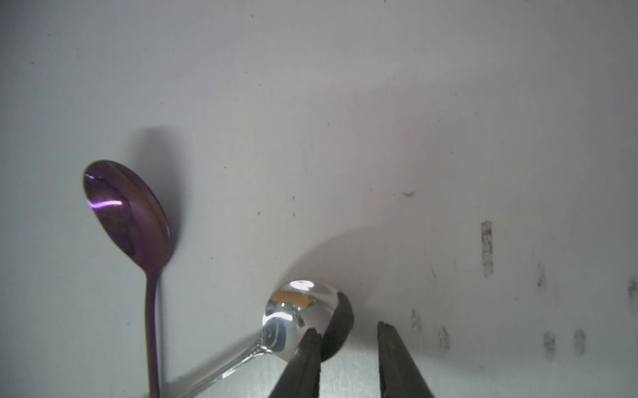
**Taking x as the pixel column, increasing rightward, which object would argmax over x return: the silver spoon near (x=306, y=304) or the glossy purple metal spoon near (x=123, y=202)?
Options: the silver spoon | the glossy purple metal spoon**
the silver spoon

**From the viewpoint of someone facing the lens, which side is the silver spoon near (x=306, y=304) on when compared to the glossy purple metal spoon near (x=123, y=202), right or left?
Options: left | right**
left

